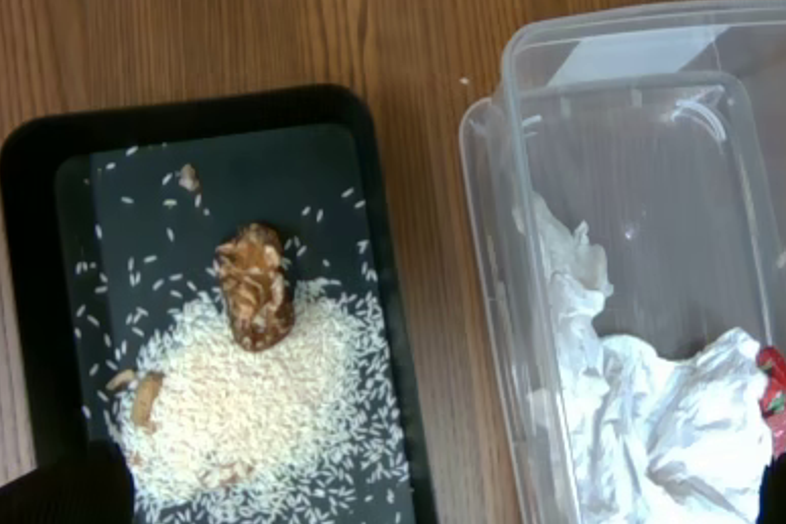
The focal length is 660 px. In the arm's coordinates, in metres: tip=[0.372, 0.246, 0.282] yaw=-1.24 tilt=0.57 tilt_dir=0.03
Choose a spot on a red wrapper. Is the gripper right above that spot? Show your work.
Red wrapper: at (782, 382)
Where the gripper would land: (352, 344)
Gap right in the image ≈ 0.233 m
Gap up in the image ≈ -0.018 m
Image right, in the arm's axes = (cos(yaw), sin(yaw)) = (cos(-1.24), sin(-1.24)) = (0.325, -0.946)
Image up, in the arm's axes = (-sin(yaw), cos(yaw)) = (0.946, 0.325)
Move = gap right * image right + gap up * image up = 0.233 * (0.325, -0.946) + (-0.018) * (0.946, 0.325) = (0.059, -0.226) m
Target = tip + move = (0.372, 0.246) + (0.059, -0.226) = (0.431, 0.020) m
Distance to move = sqrt(0.059^2 + (-0.226)^2) = 0.234 m
Lined up (within 0.02 m)? 0.234 >= 0.02, so no
